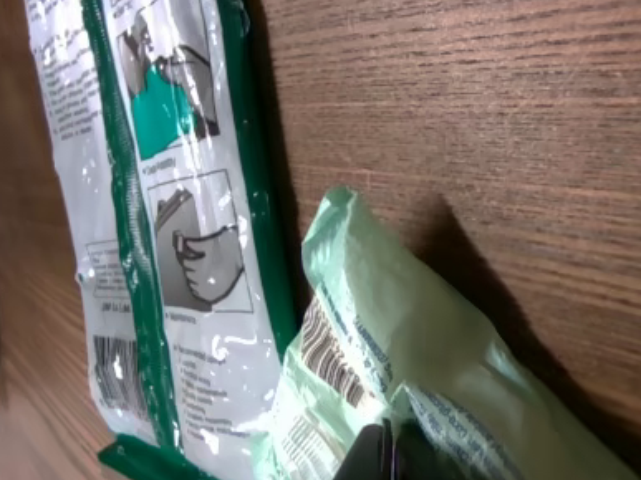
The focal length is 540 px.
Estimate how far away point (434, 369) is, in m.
0.093
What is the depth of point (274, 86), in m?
0.138
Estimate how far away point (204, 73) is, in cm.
13.8
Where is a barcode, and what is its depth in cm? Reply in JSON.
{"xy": [113, 350], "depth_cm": 20.7}
